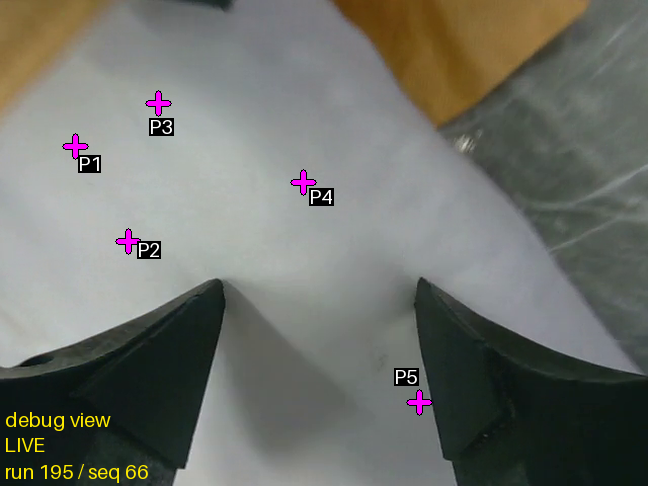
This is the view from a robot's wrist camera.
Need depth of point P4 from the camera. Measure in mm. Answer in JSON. {"value_mm": 144}
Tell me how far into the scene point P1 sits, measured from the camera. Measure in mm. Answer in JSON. {"value_mm": 154}
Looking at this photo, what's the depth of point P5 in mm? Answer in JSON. {"value_mm": 151}
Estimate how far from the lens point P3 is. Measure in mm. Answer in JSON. {"value_mm": 144}
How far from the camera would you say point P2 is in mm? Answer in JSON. {"value_mm": 153}
